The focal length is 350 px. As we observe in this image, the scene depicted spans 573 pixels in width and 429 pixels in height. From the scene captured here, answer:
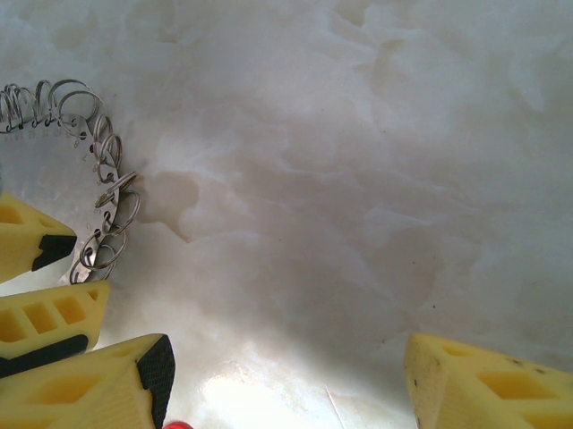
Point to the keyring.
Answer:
[98,179]

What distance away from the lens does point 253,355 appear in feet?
0.435

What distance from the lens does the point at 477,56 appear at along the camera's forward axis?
120mm

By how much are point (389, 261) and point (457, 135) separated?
4.9 centimetres

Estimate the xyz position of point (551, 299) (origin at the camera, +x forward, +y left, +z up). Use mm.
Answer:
(104, -79, -25)

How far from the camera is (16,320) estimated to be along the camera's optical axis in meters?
0.103

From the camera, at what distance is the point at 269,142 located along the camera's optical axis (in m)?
0.142

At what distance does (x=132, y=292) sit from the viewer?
0.507ft

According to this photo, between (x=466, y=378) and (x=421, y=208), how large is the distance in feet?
0.210

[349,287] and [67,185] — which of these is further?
[67,185]

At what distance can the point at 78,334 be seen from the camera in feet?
0.383

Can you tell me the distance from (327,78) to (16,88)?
18.1 centimetres

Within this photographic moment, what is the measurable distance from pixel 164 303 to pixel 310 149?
3.47 inches

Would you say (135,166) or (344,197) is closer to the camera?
(344,197)

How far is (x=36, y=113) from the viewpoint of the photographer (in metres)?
0.190

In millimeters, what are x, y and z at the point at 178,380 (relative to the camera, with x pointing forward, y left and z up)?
(142, 44, -66)

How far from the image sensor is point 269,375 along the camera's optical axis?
5.11 inches

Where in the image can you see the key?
(177, 426)

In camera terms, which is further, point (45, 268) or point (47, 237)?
point (45, 268)
